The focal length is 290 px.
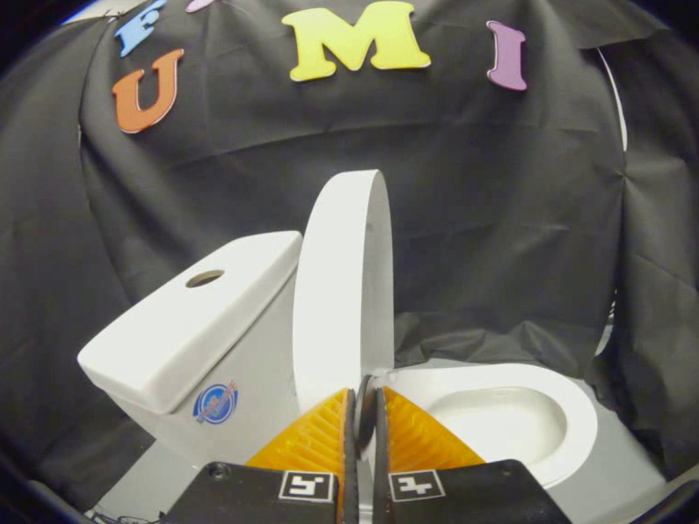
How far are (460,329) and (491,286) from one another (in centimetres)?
24.9

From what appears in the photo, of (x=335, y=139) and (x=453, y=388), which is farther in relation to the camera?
(x=335, y=139)

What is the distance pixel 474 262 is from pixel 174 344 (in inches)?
40.35

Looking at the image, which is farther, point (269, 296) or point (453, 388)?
point (453, 388)

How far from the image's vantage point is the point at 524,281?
3.287ft

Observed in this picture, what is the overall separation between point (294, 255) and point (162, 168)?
0.792 meters

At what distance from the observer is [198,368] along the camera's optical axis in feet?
0.653

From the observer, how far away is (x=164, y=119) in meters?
0.743

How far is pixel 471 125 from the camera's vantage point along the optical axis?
31.00 inches

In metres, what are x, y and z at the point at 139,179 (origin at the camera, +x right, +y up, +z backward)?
(-0.781, 0.361, -0.834)

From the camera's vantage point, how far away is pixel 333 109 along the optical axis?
2.521ft

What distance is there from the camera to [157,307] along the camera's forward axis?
271mm

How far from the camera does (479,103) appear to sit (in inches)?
29.10

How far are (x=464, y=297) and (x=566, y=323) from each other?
1.605 feet

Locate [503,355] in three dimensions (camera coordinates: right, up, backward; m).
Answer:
(0.658, -0.456, -1.075)

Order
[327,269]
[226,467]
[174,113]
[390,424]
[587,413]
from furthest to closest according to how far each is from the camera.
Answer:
1. [174,113]
2. [587,413]
3. [327,269]
4. [390,424]
5. [226,467]

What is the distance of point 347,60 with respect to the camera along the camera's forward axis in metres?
0.663

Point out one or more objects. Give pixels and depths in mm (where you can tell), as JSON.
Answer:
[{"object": "tank", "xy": [191, 327], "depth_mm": 216}, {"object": "bowl", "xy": [507, 418]}, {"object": "toilet lid", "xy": [342, 290], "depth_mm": 143}]
